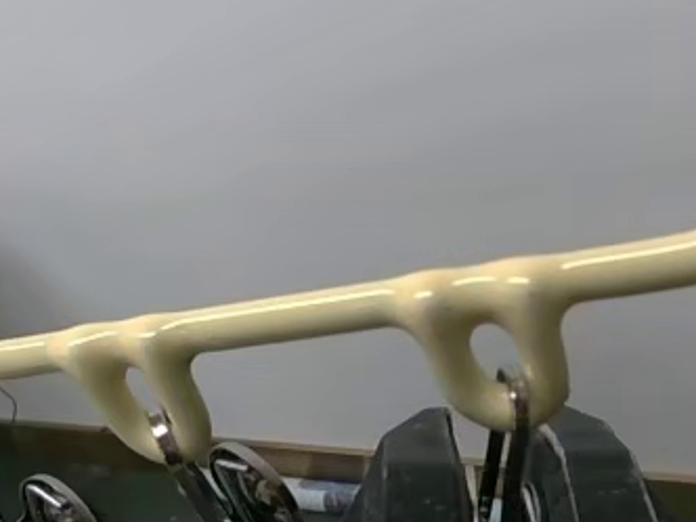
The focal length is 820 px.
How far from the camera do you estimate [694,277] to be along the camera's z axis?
73mm

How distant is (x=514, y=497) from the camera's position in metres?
0.080

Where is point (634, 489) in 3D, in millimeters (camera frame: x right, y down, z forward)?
(26, 21, 72)

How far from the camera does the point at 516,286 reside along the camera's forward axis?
75 mm

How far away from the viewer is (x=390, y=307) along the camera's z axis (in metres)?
0.081

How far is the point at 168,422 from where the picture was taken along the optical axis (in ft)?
0.307

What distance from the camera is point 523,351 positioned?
0.077 metres

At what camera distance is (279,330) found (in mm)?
88

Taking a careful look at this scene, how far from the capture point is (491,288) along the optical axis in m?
0.076

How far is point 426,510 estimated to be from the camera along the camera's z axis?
0.071 metres
